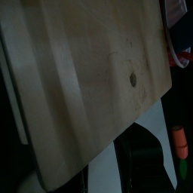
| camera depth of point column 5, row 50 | 45 mm |
